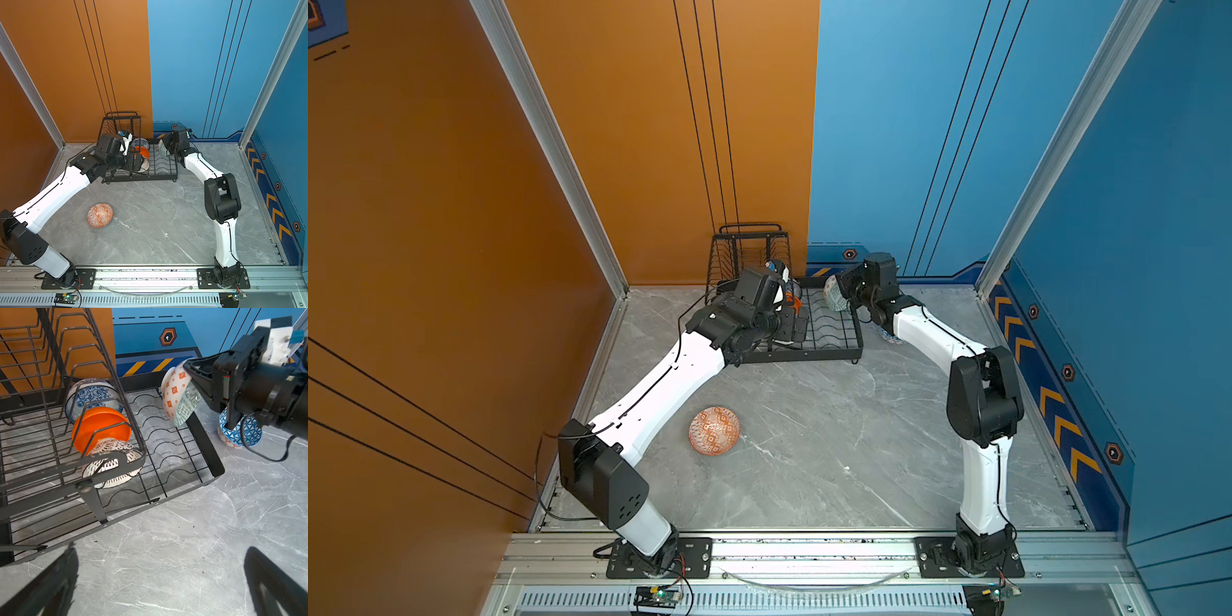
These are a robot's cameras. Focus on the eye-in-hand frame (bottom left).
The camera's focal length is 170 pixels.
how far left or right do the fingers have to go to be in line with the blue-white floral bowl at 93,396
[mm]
Left: 128mm.

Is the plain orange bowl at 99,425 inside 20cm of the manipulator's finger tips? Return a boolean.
False

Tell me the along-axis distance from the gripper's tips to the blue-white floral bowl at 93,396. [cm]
28.8cm.

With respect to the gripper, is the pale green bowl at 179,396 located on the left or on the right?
Right.

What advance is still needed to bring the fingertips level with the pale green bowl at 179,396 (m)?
0.217m.

